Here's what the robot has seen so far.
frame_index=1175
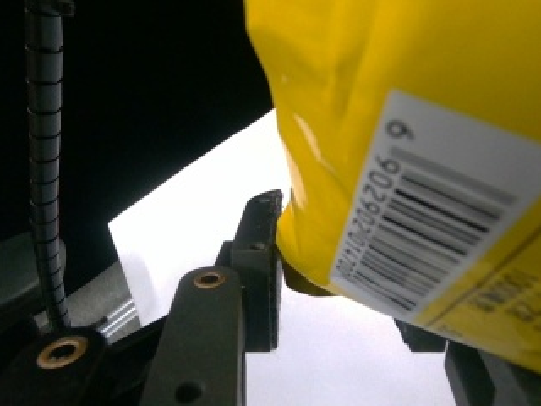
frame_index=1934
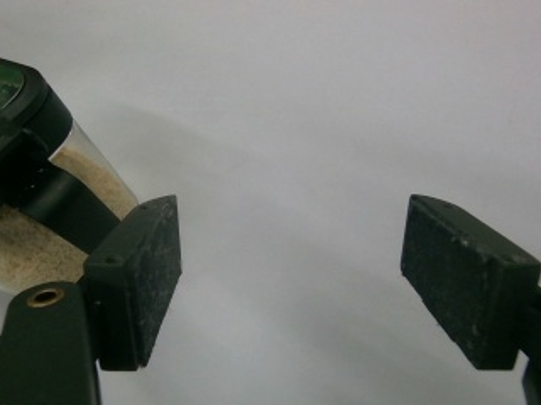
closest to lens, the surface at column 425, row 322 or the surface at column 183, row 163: the surface at column 425, row 322
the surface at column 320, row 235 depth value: 174 millimetres
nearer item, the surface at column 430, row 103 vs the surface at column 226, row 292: the surface at column 226, row 292
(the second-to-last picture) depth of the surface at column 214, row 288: 74 millimetres
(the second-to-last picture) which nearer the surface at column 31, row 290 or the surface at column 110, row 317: the surface at column 31, row 290
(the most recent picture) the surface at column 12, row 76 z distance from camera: 134 millimetres
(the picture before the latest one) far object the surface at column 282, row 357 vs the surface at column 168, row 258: the surface at column 168, row 258
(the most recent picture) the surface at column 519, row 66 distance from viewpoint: 211 millimetres
